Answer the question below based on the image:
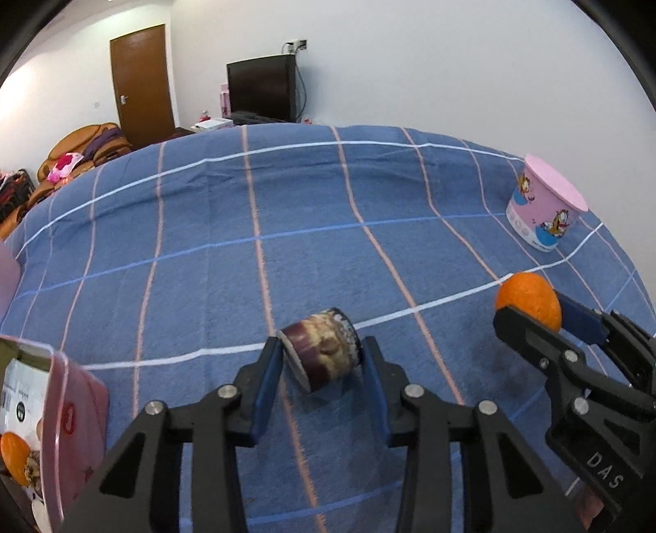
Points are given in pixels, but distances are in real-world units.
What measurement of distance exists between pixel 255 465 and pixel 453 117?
1.11 metres

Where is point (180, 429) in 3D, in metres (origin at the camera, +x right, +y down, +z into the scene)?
(-0.045, 0.047, 0.060)

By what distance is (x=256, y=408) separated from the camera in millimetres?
71

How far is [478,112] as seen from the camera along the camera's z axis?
2.086 feet

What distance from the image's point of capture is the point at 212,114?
206.8 centimetres

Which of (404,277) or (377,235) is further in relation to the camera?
(377,235)

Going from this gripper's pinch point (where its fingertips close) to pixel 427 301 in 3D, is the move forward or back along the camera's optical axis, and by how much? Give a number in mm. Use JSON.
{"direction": "forward", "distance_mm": 27}

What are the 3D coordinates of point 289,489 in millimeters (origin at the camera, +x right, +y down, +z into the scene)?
(-14, 95, 84)

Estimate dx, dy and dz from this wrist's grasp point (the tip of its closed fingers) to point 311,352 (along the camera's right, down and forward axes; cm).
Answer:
(-0.4, -0.5, -2.9)

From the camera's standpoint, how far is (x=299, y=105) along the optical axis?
4.037 feet

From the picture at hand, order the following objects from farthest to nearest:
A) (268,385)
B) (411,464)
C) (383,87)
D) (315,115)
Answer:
(315,115) → (383,87) → (268,385) → (411,464)

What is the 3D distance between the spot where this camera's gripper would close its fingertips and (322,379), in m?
0.03

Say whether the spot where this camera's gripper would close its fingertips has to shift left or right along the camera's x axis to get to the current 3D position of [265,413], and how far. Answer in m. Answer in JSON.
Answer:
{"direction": "left", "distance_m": 0.019}

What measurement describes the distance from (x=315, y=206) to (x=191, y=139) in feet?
0.49

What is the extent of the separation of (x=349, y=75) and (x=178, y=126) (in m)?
3.50

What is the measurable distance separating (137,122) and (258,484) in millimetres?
4332

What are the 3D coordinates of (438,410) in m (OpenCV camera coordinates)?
(0.037, 0.041, 0.065)

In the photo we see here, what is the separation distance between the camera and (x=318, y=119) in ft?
4.06

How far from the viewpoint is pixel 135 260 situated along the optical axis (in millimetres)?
170

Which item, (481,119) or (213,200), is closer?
(213,200)

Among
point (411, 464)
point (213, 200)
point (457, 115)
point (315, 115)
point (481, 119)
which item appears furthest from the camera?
point (315, 115)

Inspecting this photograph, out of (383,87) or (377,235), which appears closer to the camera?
(377,235)

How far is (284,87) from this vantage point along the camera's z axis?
1081 mm

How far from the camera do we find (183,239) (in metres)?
0.18

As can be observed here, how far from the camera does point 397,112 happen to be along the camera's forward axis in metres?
0.90

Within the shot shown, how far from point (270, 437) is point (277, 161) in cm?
21.3
